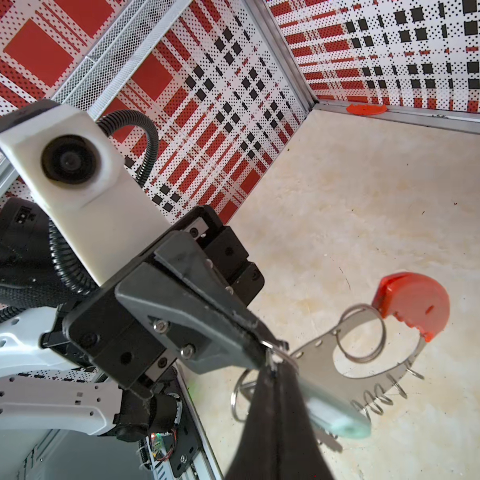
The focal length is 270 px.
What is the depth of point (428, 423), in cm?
34.0
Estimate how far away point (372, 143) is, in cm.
60.0
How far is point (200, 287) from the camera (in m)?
0.121
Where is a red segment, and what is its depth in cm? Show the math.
Pixel: (48, 64)
Edge pixels: (27, 68), (52, 38)
Apparent size = sqrt((52 - 27)**2 + (68 - 38)**2) = 39 px
Real size ~ 6.7 cm
Distance = focal length * real size / apparent size = 270 * 6.7 / 39 = 46.4 cm
